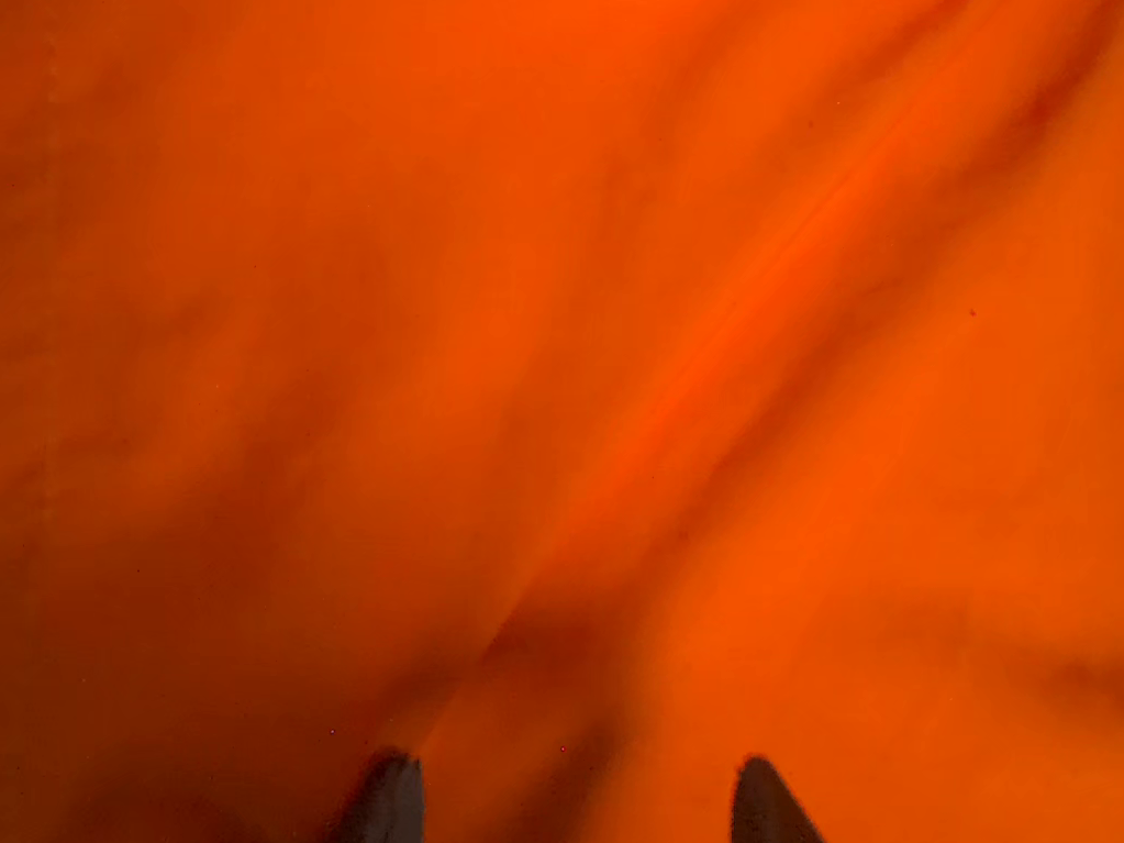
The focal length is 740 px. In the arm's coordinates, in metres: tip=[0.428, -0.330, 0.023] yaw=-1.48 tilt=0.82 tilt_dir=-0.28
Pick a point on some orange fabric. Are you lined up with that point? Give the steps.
Orange fabric: at (683, 253)
Spot straight below the gripper: (552, 795)
Gap right in the picture ≈ 0.020 m
Gap up in the picture ≈ 0.076 m
Picture right, in the arm's axes = (cos(yaw), sin(yaw)) = (cos(-1.48), sin(-1.48)) = (0.091, -0.996)
Picture up, in the arm's axes = (-sin(yaw), cos(yaw)) = (0.996, 0.091)
Move = gap right × picture right + gap up × picture up = 0.020 × (0.091, -0.996) + 0.076 × (0.996, 0.091) = (0.078, -0.013) m
New position = tip + move = (0.428, -0.330) + (0.078, -0.013) = (0.506, -0.343) m
Distance to move = √(0.078² + (-0.013)²) = 0.079 m
Lined up (within 0.02 m)? 0.079 ≥ 0.02, so no
